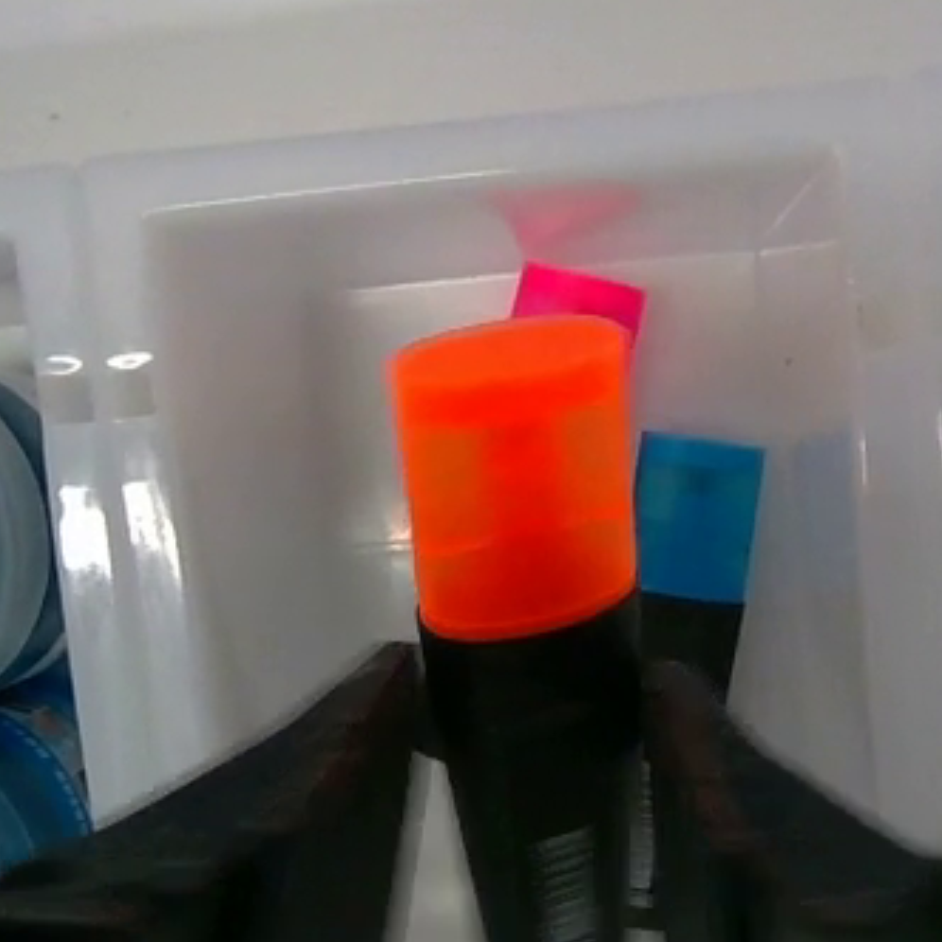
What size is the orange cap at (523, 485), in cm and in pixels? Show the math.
Actual span ~ 3.7 cm
Opposite edges: (505, 322), (540, 632)
Apparent span = sqrt((540 - 505)**2 + (632 - 322)**2) = 312 px
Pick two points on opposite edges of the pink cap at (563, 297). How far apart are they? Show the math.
Actual span ~ 2.5 cm
Opposite edges: (519, 288), (641, 314)
Apparent span = sqrt((641 - 519)**2 + (314 - 288)**2) = 125 px
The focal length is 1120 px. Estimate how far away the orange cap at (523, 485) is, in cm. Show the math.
Distance = focal length * actual span / apparent span = 1120 * 3.7 / 312 = 13.3 cm
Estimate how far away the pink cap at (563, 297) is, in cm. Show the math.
Distance = focal length * actual span / apparent span = 1120 * 2.5 / 125 = 22.4 cm
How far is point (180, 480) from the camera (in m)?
0.166
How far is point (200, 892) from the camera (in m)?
0.069
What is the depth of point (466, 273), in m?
0.234
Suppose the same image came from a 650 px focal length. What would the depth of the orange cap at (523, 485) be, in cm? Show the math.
Distance = focal length * actual span / apparent span = 650 * 3.7 / 312 = 7.7 cm
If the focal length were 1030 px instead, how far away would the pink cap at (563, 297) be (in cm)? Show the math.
Distance = focal length * actual span / apparent span = 1030 * 2.5 / 125 = 20.6 cm
